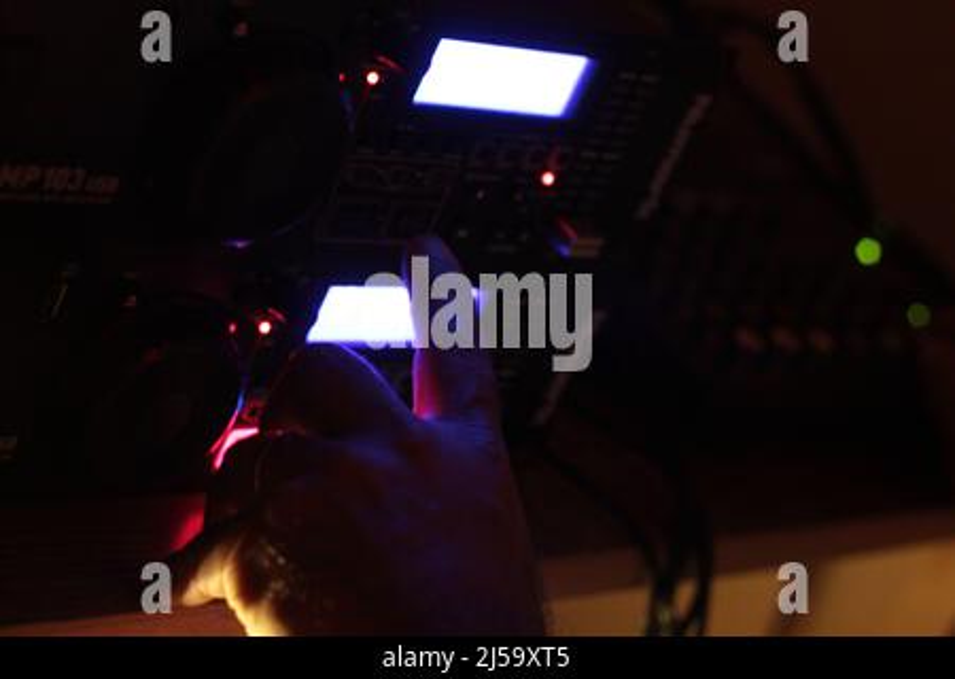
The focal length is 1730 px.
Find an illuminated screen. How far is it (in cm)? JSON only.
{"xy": [501, 79], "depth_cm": 70.6}
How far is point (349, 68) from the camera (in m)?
0.666
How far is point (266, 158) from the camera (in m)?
0.625
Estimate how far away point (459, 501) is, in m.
0.633
